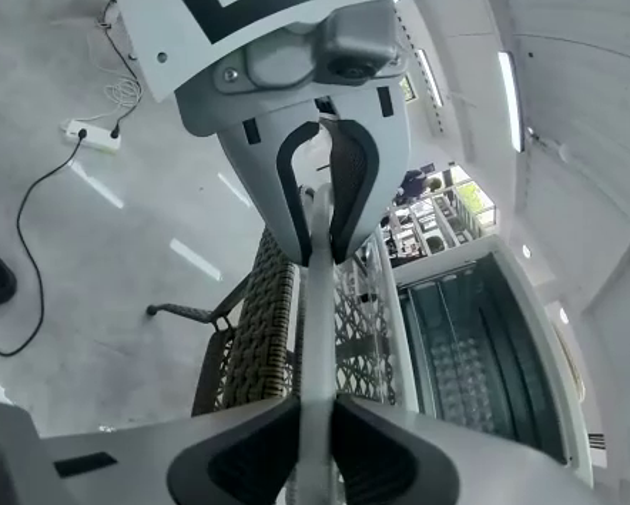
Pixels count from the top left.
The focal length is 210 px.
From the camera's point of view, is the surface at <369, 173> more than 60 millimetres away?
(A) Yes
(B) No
A

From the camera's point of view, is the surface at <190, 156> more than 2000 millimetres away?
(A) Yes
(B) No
B

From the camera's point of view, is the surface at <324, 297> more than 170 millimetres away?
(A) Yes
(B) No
B

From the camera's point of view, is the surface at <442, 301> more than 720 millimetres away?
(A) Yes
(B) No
B

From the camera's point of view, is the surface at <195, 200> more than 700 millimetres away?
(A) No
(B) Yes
B

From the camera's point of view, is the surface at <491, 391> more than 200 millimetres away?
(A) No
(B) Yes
B

